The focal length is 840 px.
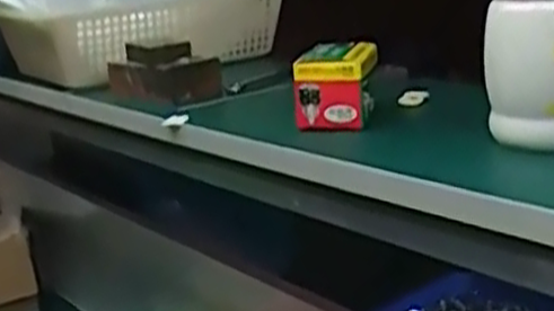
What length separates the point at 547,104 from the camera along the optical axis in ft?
1.749

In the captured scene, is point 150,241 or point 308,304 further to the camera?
point 150,241

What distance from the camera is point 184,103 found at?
0.797 metres

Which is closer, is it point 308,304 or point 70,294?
point 308,304

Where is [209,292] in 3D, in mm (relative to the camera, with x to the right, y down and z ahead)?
(-88, 178, 1090)

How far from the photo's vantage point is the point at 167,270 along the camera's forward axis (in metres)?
1.278

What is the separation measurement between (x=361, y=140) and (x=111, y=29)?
0.377m

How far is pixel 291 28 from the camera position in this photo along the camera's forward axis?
1.042 m

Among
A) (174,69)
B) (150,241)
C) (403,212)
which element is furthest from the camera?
(150,241)

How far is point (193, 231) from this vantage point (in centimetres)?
140.4

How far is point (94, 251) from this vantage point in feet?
4.264

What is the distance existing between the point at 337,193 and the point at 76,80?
476 millimetres

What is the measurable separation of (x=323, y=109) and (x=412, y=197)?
14.5cm

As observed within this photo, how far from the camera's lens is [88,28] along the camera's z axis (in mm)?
867

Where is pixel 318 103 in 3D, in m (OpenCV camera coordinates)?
(0.032, -0.040, 0.634)

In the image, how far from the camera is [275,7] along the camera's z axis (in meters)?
1.026

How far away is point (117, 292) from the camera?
52.04 inches

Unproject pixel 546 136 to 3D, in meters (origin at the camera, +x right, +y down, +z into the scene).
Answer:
(0.174, -0.012, 0.540)

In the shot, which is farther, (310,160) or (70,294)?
(70,294)

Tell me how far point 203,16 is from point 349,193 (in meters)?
0.465

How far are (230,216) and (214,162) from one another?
681mm

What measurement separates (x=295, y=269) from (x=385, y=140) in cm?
93.9

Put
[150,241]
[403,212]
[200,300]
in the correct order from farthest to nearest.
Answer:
[150,241], [200,300], [403,212]
